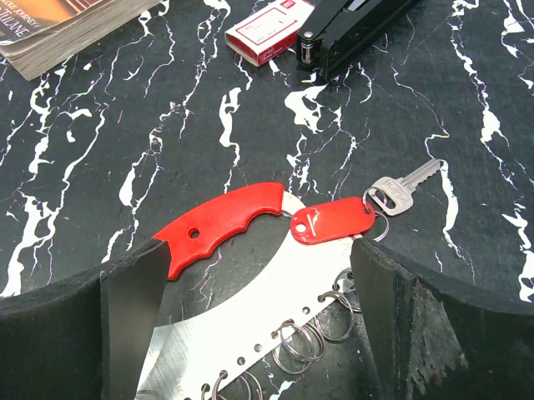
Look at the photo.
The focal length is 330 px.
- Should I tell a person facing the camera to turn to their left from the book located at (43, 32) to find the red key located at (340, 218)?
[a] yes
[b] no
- a
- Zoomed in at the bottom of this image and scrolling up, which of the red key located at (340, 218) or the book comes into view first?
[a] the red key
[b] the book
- a
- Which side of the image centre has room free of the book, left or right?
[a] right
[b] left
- a
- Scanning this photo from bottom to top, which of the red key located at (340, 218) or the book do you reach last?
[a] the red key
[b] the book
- b
